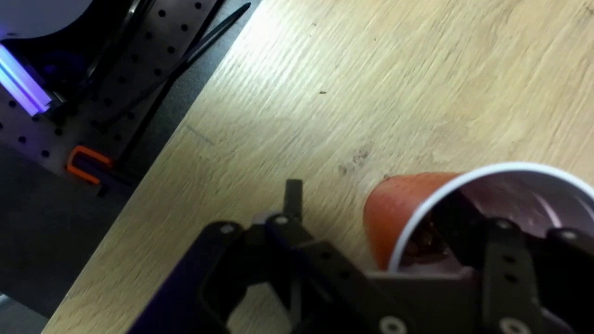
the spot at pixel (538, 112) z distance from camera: 24.8 centimetres.
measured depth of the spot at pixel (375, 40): 24.0 centimetres.
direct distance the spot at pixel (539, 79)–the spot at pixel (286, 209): 22.5 centimetres.
